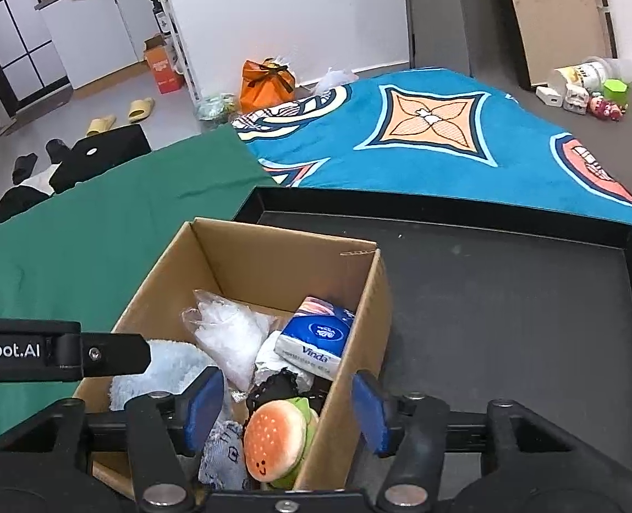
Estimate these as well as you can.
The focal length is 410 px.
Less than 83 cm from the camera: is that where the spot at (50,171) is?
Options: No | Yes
No
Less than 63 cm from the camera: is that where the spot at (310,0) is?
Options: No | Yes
No
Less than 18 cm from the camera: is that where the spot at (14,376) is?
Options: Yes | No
Yes
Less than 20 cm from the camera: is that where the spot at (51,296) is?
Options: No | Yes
No
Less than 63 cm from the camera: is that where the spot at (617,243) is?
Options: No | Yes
Yes
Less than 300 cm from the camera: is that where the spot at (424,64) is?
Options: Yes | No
Yes
